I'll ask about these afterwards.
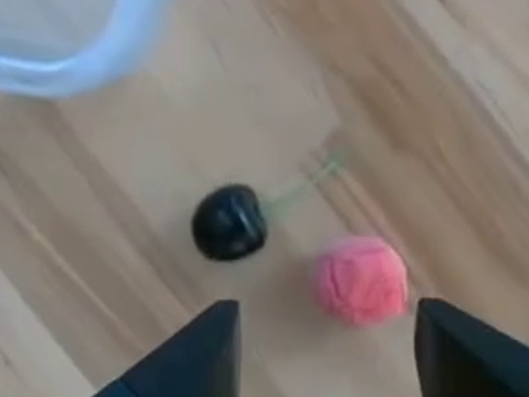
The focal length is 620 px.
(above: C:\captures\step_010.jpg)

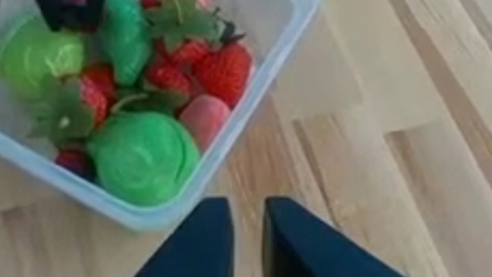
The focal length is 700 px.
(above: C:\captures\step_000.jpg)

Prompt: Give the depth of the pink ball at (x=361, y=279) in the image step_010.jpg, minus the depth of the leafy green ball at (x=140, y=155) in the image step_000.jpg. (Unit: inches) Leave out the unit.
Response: -5.7

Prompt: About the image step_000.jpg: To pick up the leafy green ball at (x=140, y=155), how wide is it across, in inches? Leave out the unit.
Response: 2.0

